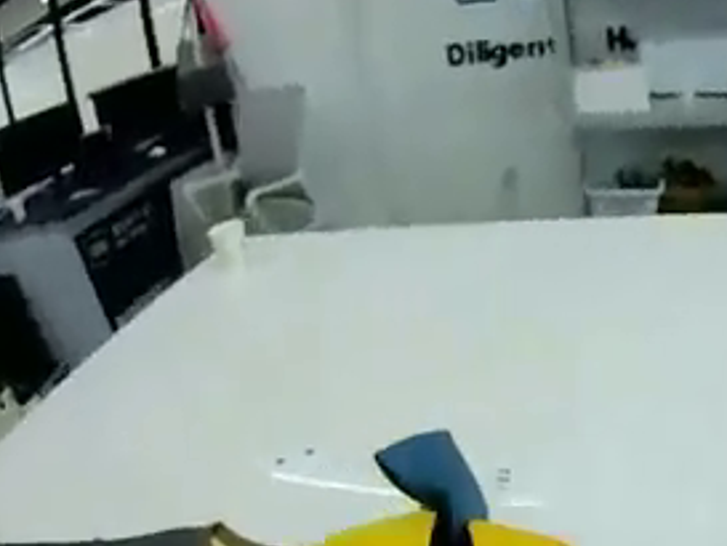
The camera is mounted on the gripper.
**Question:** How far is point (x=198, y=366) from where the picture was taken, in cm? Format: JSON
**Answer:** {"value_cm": 77.6}

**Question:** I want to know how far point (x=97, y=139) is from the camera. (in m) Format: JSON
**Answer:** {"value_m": 2.971}

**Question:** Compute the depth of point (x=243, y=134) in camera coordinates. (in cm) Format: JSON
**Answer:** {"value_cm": 256.7}

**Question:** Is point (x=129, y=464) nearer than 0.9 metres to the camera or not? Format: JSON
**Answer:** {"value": true}

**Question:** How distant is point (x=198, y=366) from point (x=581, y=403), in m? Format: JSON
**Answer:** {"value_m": 0.517}

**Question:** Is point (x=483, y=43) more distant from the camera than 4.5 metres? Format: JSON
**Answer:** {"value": false}

